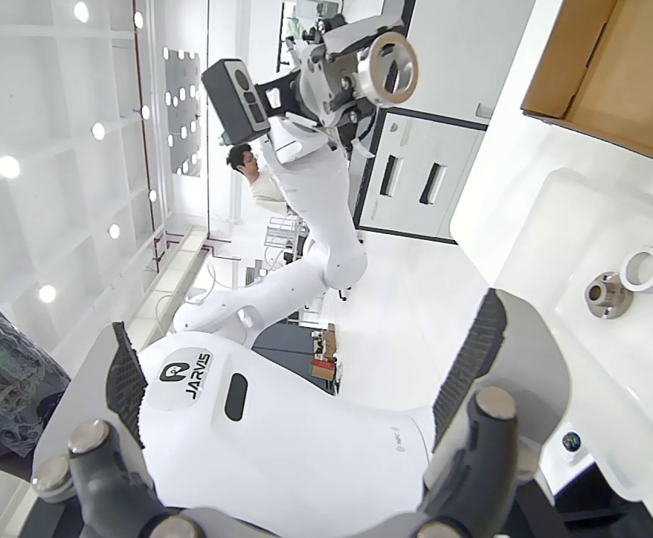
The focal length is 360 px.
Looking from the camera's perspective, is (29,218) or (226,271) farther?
(226,271)

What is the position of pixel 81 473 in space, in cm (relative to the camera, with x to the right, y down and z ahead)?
(-4.9, 4.0, 6.4)

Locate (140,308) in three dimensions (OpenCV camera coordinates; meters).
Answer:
(-3.188, 0.678, 5.823)

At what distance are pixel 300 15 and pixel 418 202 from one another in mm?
5825

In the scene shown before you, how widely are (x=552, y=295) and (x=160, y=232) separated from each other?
695.4 cm

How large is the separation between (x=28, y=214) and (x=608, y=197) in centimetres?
495.5

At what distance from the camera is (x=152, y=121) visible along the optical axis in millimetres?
5912

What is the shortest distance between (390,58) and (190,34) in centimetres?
685.1

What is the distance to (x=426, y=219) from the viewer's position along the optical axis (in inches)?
45.12

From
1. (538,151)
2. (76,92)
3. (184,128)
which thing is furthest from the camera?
(184,128)

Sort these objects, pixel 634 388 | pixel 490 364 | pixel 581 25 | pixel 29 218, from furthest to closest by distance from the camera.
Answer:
pixel 29 218
pixel 581 25
pixel 634 388
pixel 490 364

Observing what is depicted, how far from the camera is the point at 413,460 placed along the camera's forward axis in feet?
1.432

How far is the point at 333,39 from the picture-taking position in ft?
0.968

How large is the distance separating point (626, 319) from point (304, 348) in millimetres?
4575

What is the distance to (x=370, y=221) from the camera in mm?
1123

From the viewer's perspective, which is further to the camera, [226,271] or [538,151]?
[226,271]

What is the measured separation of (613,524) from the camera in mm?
722

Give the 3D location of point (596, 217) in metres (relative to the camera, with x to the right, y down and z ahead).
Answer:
(0.347, -0.067, 0.472)

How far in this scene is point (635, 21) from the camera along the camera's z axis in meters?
0.453

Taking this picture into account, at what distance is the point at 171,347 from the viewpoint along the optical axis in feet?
1.438

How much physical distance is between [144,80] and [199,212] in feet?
7.267

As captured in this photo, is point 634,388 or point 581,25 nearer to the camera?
point 634,388

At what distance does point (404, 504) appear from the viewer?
1.282ft
